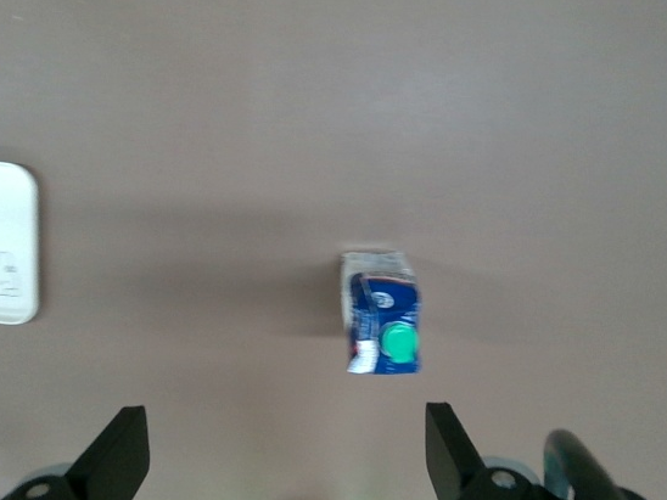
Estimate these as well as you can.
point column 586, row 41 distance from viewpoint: 55.8 cm
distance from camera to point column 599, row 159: 58.8 cm
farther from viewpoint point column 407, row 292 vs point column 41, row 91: point column 41, row 91
